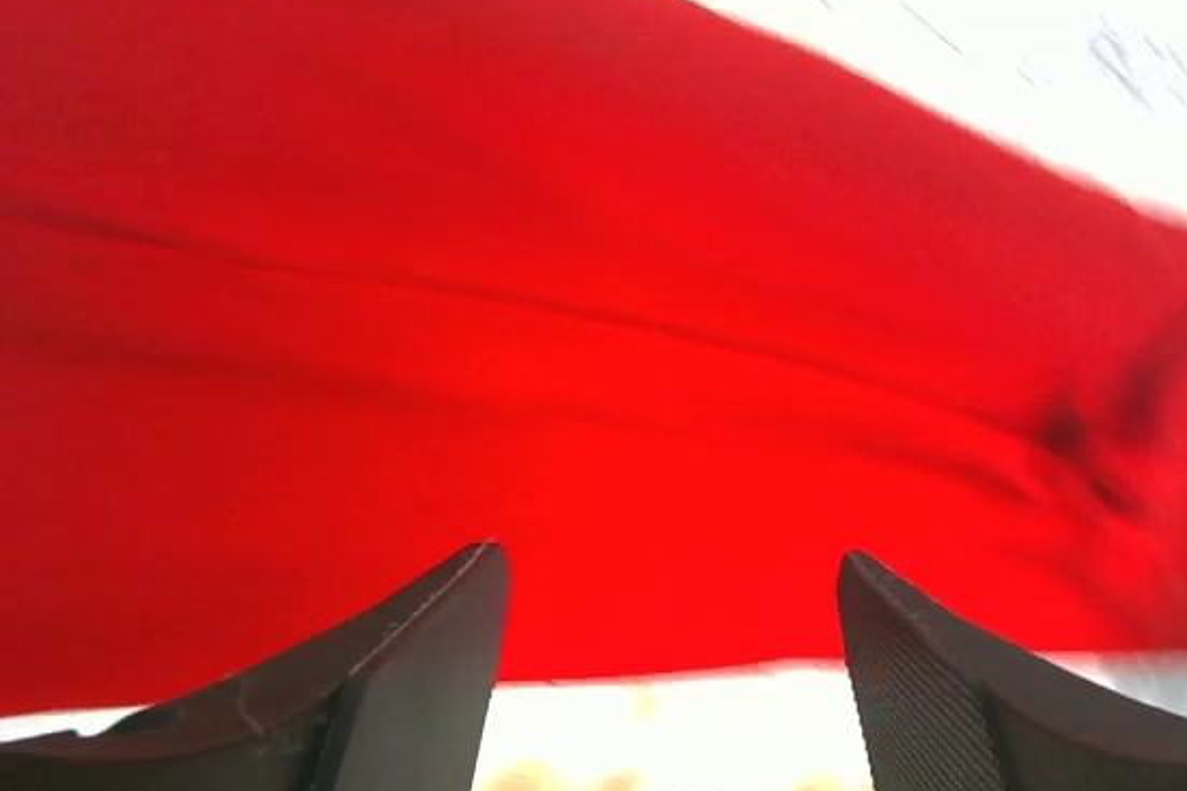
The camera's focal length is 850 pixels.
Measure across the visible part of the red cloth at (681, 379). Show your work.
Real size: about 21.5 cm
Edge pixels: (681, 1), (681, 669)
Size in the image = 669 - 1 = 668 px
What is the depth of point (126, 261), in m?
0.18
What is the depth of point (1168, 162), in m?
0.35
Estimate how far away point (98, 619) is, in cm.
20.3
